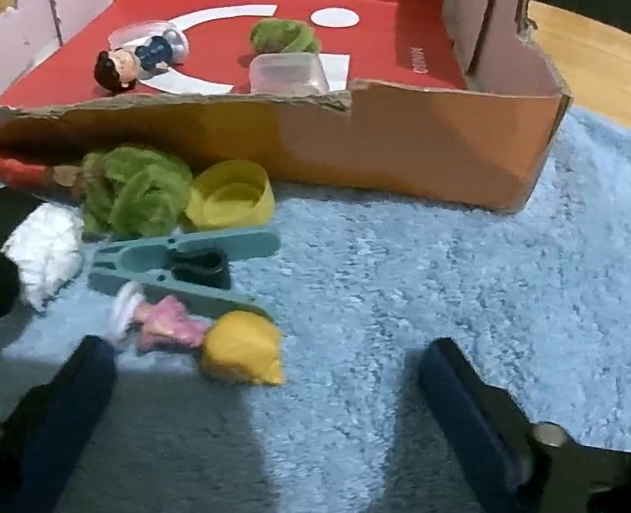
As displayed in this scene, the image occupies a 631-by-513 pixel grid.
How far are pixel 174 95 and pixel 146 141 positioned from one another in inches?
1.09

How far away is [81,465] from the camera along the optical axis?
0.323 ft

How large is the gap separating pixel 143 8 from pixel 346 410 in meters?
0.306

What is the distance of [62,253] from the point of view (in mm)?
124

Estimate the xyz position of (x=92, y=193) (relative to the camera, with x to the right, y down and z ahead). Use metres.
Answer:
(-0.075, -0.021, 0.132)

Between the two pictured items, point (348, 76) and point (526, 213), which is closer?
point (526, 213)

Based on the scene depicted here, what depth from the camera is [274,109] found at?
116 mm

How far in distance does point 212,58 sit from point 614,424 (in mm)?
253

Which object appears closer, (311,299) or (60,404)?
(60,404)

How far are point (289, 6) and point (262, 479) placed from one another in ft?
0.950

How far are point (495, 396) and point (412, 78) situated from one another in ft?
0.578

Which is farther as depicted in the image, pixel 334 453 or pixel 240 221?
pixel 240 221

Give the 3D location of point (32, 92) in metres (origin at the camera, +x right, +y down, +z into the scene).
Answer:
(-0.157, -0.091, 0.194)

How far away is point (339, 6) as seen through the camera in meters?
0.272

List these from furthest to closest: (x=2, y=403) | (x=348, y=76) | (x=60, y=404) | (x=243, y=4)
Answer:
1. (x=243, y=4)
2. (x=348, y=76)
3. (x=2, y=403)
4. (x=60, y=404)

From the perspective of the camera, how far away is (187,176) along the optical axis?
0.139 meters

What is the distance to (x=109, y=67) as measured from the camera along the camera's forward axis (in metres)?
0.174

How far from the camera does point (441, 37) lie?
250 mm

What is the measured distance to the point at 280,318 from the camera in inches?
5.17

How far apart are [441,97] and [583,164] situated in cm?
12.1

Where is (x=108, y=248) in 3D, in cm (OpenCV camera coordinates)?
(-6.6, -0.2, 12.9)

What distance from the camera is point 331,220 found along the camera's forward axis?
155 millimetres

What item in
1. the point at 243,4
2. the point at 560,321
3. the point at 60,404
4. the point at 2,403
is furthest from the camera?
the point at 243,4
